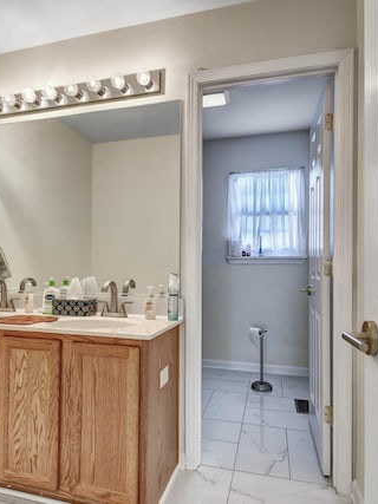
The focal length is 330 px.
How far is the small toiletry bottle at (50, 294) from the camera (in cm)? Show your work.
Edges: (54, 280), (44, 314)
Physical size ~ 22.5 cm
Apparent size = sqrt((54 - 44)**2 + (314 - 280)**2) = 35 px
Distance = focal length * physical size / apparent size = 330 * 22.5 / 35 = 212.1 cm
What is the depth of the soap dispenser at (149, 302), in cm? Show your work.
Edges: (150, 285), (149, 319)
Physical size ~ 19.7 cm
Apparent size = sqrt((150 - 149)**2 + (319 - 285)**2) = 34 px
Distance = focal length * physical size / apparent size = 330 * 19.7 / 34 = 191.2 cm
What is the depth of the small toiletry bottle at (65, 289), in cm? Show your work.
Edges: (66, 276), (62, 298)
Physical size ~ 14.9 cm
Apparent size = sqrt((66 - 62)**2 + (298 - 276)**2) = 22 px
Distance = focal length * physical size / apparent size = 330 * 14.9 / 22 = 223.5 cm
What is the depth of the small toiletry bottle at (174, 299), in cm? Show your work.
Edges: (174, 272), (172, 320)
Physical size ~ 27.1 cm
Apparent size = sqrt((174 - 172)**2 + (320 - 272)**2) = 48 px
Distance = focal length * physical size / apparent size = 330 * 27.1 / 48 = 186.3 cm
